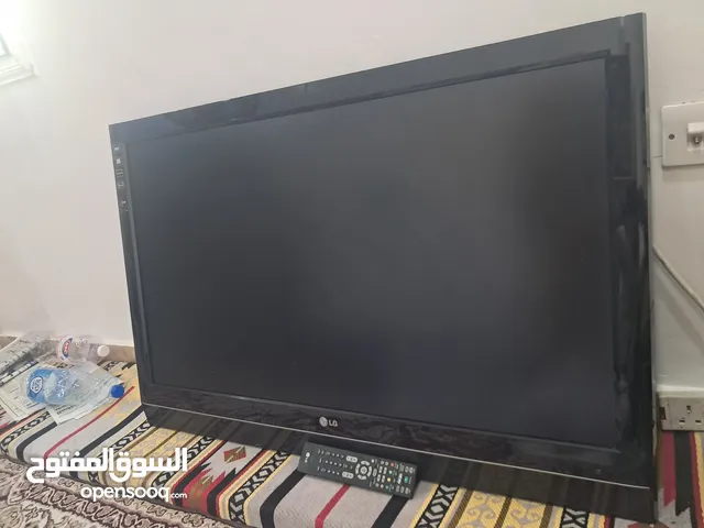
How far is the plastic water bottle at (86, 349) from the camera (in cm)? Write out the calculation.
Edges: (56, 347), (109, 352)
Physical size ≈ 15.4 cm
Size in pixels = √((109 − 56)² + (352 − 347)²) = 53 px
Focal length ≈ 550 px
Depth = focal length × physical size ÷ size in pixels = 550 × 15.4 ÷ 53 = 159.8 cm
